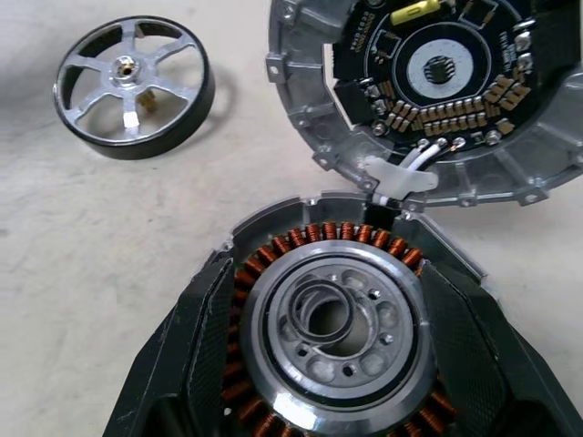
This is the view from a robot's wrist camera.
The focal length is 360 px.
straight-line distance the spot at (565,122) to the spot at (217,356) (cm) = 10.1
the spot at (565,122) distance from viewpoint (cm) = 8.6
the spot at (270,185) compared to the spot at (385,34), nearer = spot at (385,34)
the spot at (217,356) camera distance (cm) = 8.4
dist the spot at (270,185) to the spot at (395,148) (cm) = 7.4
